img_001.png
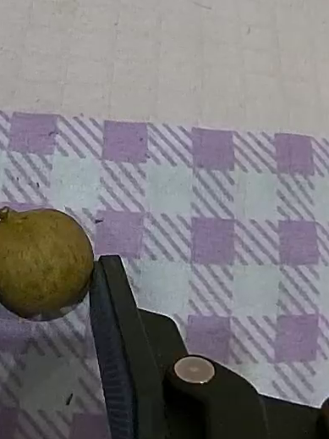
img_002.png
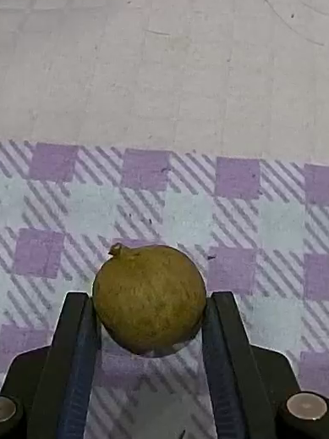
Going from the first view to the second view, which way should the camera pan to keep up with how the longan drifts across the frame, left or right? right
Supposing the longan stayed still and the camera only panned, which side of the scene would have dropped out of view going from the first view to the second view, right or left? right
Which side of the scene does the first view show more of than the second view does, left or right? right
